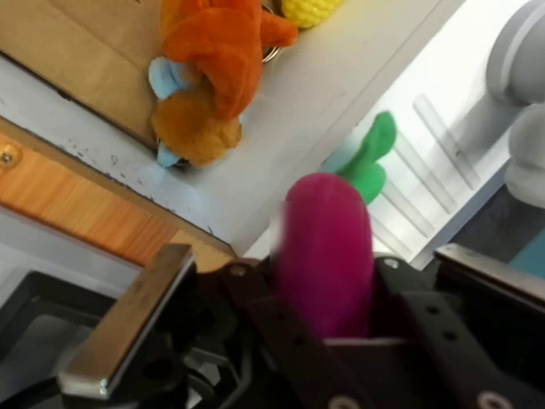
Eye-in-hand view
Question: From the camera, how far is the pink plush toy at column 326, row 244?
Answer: 125 millimetres

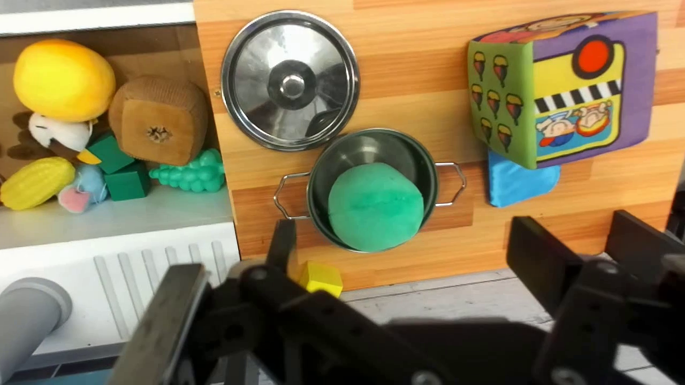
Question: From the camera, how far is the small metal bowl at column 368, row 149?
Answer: 302 millimetres

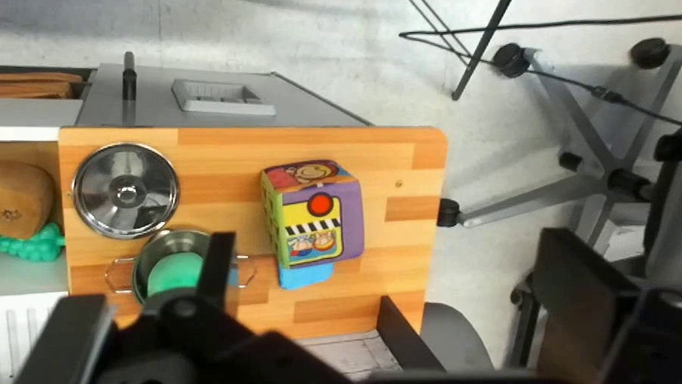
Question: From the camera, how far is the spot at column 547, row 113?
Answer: 1329 millimetres

